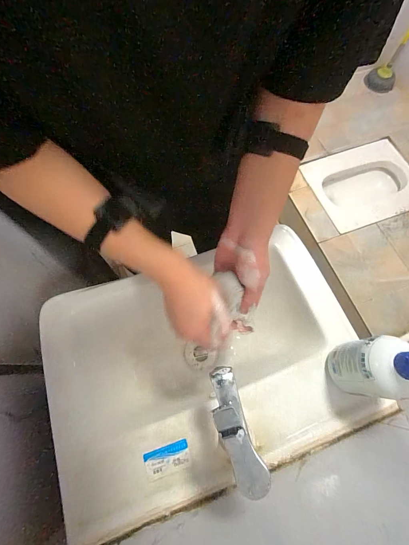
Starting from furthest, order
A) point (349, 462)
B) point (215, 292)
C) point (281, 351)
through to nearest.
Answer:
point (349, 462) → point (281, 351) → point (215, 292)

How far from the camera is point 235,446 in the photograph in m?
0.274

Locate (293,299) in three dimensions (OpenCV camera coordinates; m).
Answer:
(0.163, 0.050, 0.503)

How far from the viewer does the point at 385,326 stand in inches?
44.30

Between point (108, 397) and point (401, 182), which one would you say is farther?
point (401, 182)

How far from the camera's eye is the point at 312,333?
46.5 centimetres

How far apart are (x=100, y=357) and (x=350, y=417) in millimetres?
419

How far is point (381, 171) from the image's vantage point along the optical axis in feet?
4.618

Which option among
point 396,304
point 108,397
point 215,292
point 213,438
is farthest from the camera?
point 396,304

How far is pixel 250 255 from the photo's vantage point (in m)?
0.344

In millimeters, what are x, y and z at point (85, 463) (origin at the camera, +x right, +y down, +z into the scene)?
(-167, 268, 373)

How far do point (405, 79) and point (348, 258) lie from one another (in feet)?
3.268

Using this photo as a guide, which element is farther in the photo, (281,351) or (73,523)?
(281,351)

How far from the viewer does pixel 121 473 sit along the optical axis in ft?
1.232

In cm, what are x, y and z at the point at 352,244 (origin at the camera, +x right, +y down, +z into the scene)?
(65.4, -12.5, 121.7)

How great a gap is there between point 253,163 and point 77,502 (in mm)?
503

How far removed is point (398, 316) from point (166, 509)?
1.153 metres

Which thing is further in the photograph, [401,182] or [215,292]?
[401,182]

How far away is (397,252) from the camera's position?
47.36 inches

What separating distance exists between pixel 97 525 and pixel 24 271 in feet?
1.789

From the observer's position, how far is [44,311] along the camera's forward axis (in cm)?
45.5

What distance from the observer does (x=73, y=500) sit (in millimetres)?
359

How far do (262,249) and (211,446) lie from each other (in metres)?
0.292
